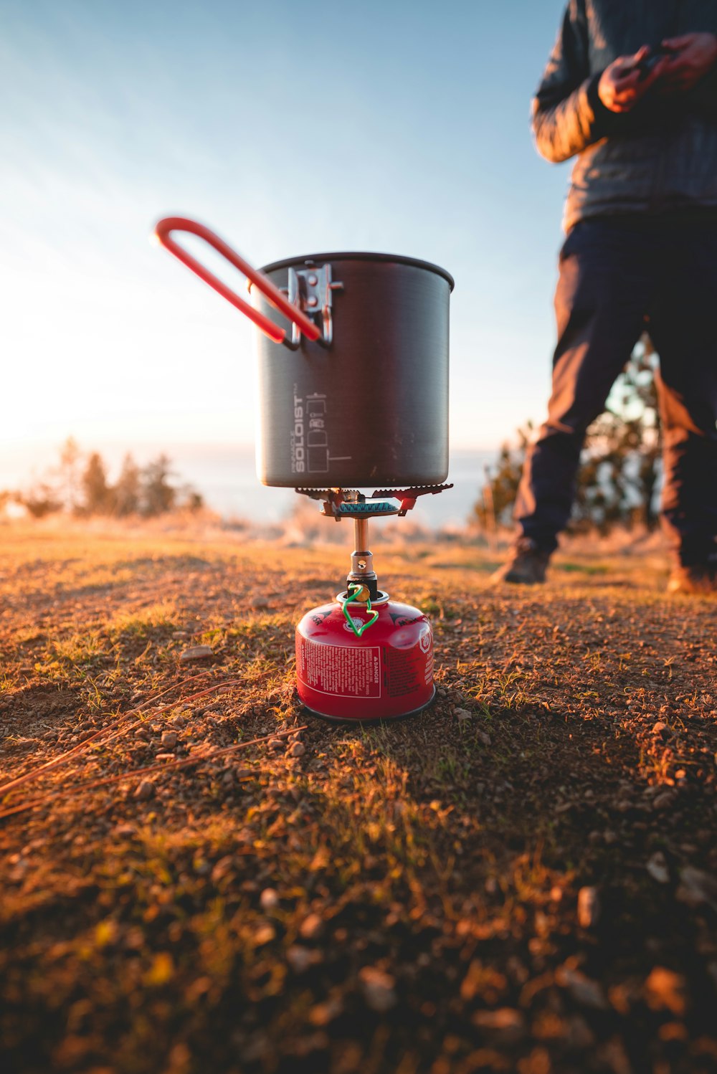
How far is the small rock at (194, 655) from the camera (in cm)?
49.0
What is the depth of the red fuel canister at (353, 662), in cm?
38.9
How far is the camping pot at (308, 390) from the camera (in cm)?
38.4
